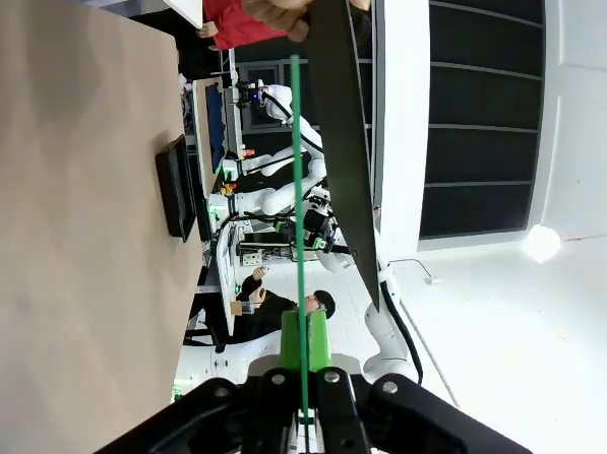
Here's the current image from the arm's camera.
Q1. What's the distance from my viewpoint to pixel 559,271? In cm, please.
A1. 462.7

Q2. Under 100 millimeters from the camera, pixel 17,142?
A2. no

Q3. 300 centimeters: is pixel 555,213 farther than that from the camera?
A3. yes

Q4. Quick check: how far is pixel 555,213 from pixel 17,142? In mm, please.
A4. 6425

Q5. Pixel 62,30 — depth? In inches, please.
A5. 10.8

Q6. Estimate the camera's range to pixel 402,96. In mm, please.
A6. 4448

